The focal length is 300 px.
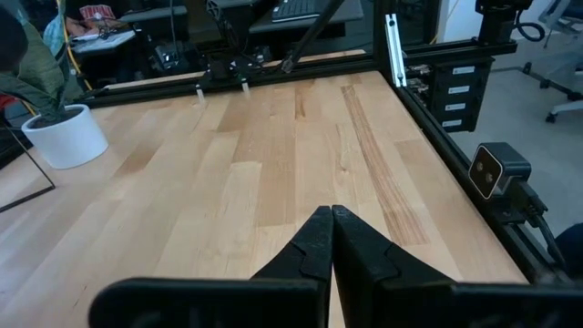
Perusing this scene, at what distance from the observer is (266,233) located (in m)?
0.316

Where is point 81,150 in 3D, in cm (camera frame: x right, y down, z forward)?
(-35.4, -2.8, 48.6)

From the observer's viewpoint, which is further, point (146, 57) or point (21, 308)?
point (146, 57)

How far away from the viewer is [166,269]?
0.968ft

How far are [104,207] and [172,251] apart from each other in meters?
0.152

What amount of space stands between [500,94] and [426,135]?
236.4cm

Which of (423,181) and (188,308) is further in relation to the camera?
(423,181)

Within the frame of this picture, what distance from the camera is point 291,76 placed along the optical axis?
2.198 feet

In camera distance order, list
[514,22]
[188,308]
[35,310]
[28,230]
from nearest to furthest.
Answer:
[188,308] < [35,310] < [28,230] < [514,22]

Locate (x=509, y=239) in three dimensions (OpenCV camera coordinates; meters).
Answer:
(0.197, 0.066, 0.267)

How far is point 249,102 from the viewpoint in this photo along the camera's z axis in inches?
24.18

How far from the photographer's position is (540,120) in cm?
189.9

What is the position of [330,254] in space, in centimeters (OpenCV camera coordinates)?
(0.9, 2.1, 7.0)

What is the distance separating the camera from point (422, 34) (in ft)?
11.262

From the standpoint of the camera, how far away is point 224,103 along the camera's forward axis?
0.627m

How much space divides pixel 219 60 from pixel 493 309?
69.8 cm

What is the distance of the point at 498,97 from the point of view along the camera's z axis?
222.8cm

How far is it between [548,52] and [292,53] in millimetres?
3028

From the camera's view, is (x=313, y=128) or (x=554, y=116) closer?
(x=313, y=128)

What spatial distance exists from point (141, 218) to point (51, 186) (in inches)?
8.03

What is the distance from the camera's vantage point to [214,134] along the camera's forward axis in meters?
0.519

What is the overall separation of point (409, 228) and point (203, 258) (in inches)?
8.31

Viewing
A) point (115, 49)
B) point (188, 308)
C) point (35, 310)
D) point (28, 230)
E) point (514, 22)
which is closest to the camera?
point (188, 308)
